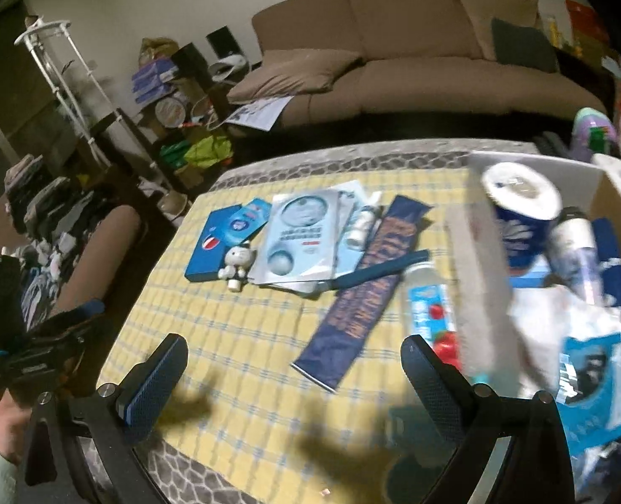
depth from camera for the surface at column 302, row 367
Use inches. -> 10.6 in.
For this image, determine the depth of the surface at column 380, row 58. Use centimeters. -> 107.5 cm.
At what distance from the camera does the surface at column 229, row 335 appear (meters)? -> 0.335 m.
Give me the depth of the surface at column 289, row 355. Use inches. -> 11.5 in.
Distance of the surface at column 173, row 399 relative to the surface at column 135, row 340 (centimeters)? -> 16.8 cm.
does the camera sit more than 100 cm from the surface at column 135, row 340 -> No.
